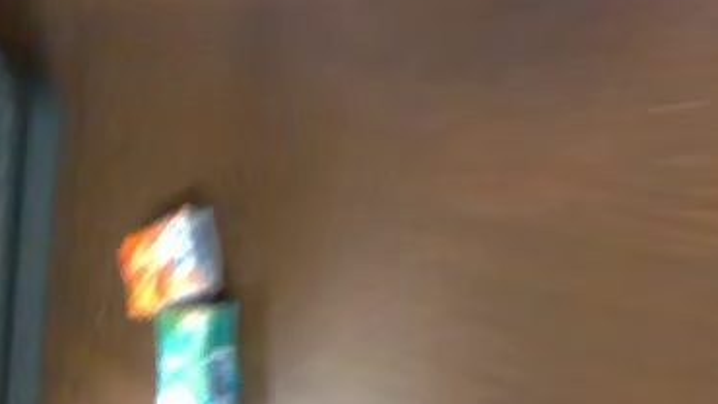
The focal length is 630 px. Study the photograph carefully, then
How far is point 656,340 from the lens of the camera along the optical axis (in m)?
0.240

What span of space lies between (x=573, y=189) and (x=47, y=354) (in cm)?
48.8

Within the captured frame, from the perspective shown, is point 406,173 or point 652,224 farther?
point 406,173

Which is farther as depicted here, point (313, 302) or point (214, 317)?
point (214, 317)

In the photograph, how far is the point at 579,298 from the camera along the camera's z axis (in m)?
0.261

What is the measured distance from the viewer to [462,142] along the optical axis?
0.304 m

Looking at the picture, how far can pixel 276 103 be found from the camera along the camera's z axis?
1.281 feet

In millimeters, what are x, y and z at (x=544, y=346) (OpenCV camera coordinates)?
(82, 64, 270)

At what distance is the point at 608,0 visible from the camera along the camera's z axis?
0.867 ft

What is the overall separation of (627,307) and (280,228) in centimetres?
20.7

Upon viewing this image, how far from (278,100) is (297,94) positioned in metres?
0.017

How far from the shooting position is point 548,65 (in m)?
0.279

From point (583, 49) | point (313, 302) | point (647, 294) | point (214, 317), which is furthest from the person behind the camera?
point (214, 317)

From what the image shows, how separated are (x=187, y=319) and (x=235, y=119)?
0.426 ft

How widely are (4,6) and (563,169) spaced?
0.597 meters

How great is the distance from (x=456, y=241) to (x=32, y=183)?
1.334 ft

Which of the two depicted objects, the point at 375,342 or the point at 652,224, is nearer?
the point at 652,224

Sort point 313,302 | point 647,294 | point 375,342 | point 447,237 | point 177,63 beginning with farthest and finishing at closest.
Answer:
point 177,63 → point 313,302 → point 375,342 → point 447,237 → point 647,294

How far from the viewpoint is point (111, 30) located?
51.7 centimetres

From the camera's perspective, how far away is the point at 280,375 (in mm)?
373

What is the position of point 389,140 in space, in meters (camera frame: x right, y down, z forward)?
(0.016, -0.031, 0.333)

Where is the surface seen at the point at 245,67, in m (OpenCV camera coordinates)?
(-0.071, -0.084, 0.411)

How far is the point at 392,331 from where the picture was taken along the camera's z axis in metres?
0.323
